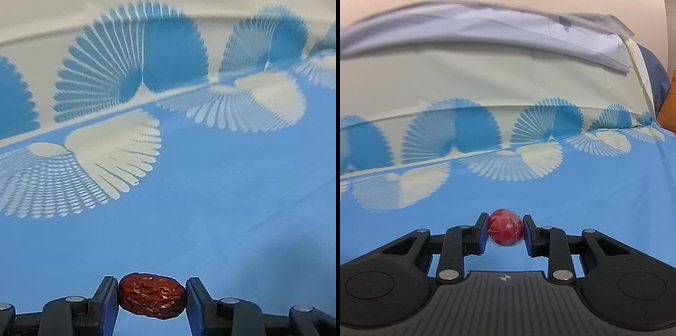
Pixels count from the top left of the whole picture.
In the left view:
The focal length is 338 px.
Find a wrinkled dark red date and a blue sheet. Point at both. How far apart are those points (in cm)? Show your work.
Wrinkled dark red date: pixel (153, 300), depth: about 13.4 cm
Blue sheet: pixel (255, 227), depth: about 34.4 cm
Gap in the image plane: about 10.7 cm
Depth gap = 34.4 - 13.4 = 21.0 cm
Total distance = sqrt(gap in the image plane^2 + depth gap^2) = sqrt(10.7^2 + 21.0^2) = 23.6 cm
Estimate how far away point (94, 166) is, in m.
0.408
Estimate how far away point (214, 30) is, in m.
0.519
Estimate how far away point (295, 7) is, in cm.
58.8
